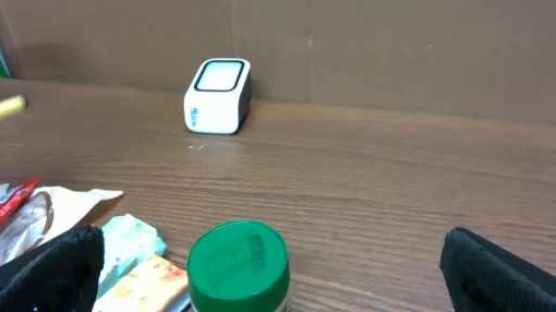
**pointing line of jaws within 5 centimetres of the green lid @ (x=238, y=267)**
Nope.

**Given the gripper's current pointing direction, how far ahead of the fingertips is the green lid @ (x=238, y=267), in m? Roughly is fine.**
0.09 metres.

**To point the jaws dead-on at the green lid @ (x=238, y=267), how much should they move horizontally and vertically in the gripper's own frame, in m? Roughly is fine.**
0.02 metres left; 0.11 metres down.

